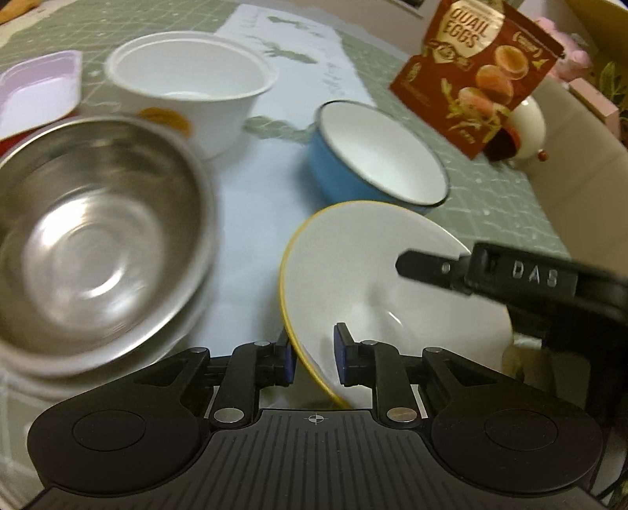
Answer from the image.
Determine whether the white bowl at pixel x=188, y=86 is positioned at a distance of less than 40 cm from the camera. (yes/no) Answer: yes
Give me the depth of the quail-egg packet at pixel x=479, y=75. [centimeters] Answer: roughly 42.8 cm
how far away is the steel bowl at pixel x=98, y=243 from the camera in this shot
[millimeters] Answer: roughly 158 mm
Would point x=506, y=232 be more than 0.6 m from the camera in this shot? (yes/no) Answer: no
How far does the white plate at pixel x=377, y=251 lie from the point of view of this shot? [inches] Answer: roughly 7.4 in
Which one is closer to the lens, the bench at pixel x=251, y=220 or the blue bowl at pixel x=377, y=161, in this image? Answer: the bench
